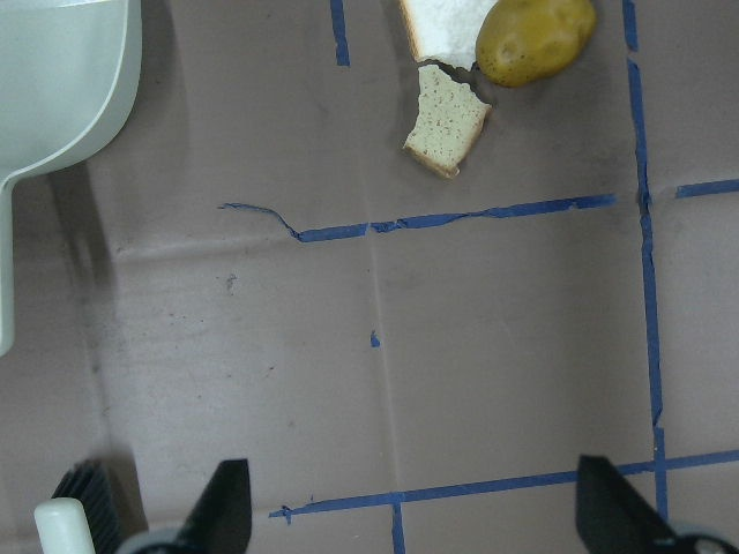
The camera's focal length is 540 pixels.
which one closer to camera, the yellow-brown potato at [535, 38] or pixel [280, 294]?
yellow-brown potato at [535, 38]

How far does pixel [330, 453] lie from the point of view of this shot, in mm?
472

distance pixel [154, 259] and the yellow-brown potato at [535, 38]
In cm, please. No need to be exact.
35

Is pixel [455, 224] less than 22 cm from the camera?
No

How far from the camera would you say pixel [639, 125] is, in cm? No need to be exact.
45

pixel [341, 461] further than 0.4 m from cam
Yes

